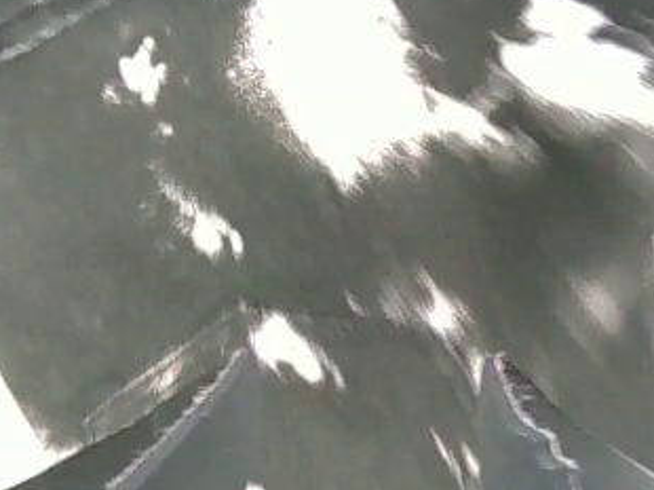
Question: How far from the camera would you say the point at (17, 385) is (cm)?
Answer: 30.3

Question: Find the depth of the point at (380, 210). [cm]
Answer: 23.4

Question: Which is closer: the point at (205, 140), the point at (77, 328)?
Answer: point at (205, 140)

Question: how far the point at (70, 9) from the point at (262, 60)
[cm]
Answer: 6.1

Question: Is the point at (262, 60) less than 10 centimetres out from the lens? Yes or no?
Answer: no

